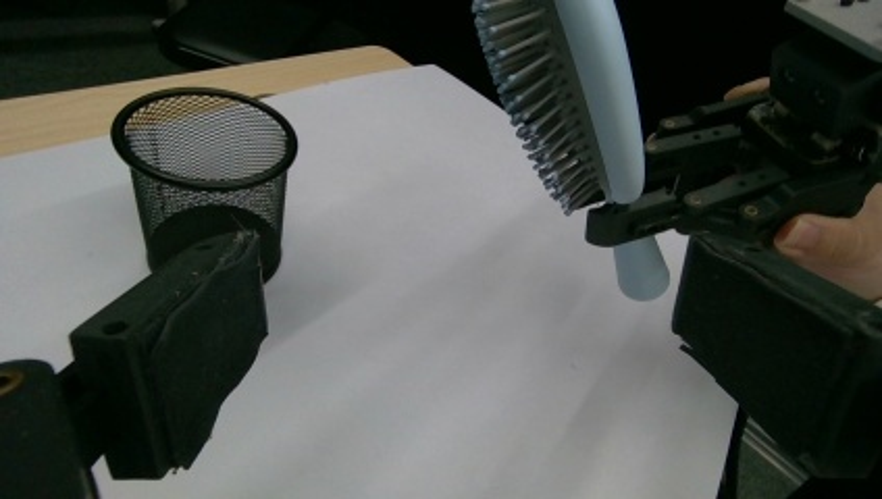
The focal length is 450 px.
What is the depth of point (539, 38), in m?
0.155
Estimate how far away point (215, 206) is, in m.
0.231
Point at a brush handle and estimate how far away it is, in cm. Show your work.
Location: (641, 269)
Endpoints: (619, 277), (664, 262)
Span in the image = √((664 − 619)² + (277 − 262)²) = 47 px
Real span ≈ 2.6 cm
Distance from the camera = focal length × real span / span in the image = 450 × 2.6 / 47 = 24.9 cm
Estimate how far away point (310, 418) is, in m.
0.252
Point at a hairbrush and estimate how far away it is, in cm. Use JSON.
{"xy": [552, 40], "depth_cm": 15.5}
